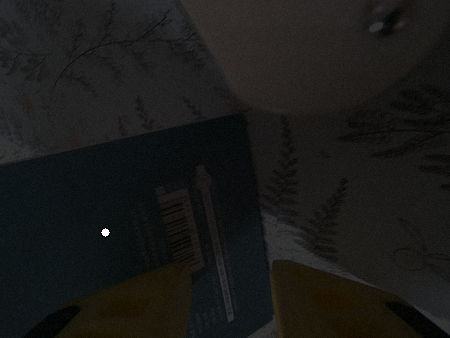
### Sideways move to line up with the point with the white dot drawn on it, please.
0.035 m left

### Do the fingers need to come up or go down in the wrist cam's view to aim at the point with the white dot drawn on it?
Up

